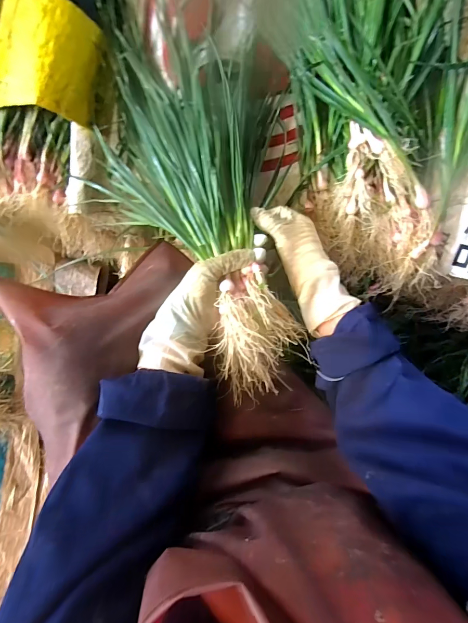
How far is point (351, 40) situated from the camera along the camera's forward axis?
0.43 metres

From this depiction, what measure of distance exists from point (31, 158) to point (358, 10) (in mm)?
505

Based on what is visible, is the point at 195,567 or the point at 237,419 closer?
the point at 195,567

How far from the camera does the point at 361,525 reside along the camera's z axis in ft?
0.83

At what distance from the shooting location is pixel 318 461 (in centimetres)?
39.4

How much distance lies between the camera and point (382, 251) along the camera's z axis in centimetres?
48.0

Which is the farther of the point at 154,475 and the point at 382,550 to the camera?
the point at 154,475

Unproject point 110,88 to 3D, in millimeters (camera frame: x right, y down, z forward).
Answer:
(-172, -310, 456)

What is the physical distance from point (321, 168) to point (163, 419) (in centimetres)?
41.1

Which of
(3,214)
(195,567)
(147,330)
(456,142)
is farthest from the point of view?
(3,214)

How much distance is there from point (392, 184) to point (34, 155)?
523 millimetres

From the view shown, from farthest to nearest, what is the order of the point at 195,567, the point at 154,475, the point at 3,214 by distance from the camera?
the point at 3,214 → the point at 154,475 → the point at 195,567

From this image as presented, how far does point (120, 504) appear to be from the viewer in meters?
0.26

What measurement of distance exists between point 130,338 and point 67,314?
0.07 metres

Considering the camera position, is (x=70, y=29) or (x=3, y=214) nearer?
(x=70, y=29)

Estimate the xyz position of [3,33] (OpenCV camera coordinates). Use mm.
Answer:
(-292, -353, 416)

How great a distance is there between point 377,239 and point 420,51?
233mm

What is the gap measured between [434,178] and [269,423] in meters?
0.41

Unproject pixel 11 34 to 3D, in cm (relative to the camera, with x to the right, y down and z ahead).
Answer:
(-27.9, -34.9, 41.2)

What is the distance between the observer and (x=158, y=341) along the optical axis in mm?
350

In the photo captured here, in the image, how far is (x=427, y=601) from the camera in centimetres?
18.5

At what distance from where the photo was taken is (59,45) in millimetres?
405

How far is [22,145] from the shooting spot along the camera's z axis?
0.49 meters
